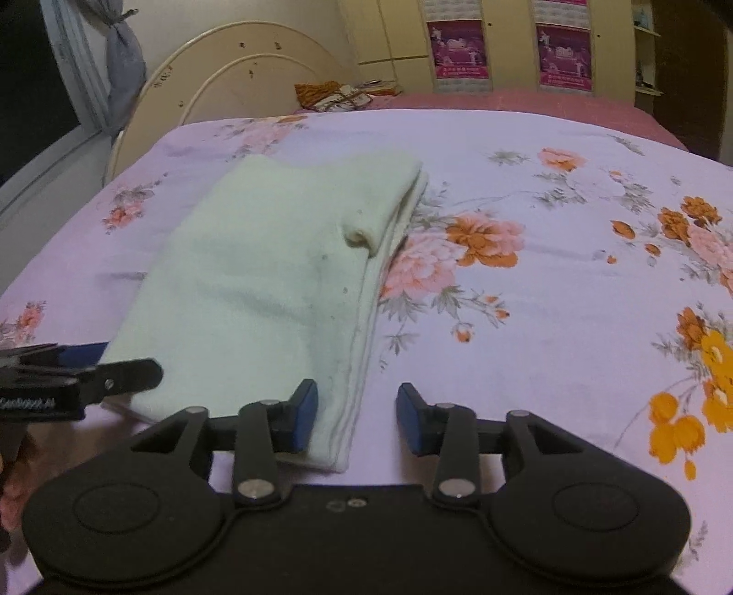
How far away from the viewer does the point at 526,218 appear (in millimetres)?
236

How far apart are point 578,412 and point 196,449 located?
0.155 metres

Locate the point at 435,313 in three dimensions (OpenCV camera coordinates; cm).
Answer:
(4.4, 0.1, 19.5)

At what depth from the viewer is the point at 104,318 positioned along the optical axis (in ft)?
0.855

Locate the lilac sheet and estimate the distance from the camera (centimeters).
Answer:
(550, 297), 18.2 centimeters

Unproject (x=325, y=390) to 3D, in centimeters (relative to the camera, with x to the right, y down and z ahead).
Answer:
(-1.6, 3.7, 15.8)

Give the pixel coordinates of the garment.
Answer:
(265, 283)

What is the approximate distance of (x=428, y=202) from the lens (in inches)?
10.53

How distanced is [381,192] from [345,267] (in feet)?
0.271

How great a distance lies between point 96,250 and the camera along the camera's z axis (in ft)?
1.196

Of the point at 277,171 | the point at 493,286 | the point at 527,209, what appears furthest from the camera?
the point at 277,171

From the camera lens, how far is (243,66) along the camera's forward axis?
1197mm

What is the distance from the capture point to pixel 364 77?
2.145 meters

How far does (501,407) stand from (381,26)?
104.24 inches

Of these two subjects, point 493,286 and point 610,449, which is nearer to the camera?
point 610,449

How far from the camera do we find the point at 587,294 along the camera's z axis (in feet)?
0.578

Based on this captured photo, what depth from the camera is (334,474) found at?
139 mm

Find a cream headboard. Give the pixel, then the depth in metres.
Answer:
(237,82), 1.198 metres

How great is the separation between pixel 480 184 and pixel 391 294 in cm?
15.1

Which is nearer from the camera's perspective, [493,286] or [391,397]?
[391,397]
